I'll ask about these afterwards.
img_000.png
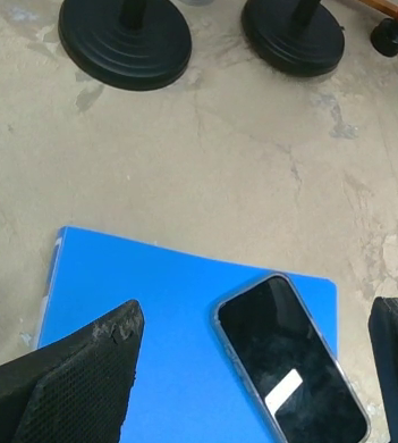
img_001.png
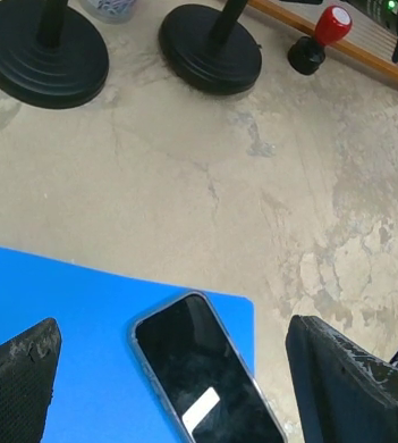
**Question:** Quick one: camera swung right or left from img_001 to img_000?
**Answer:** left

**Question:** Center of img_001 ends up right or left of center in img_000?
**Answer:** right

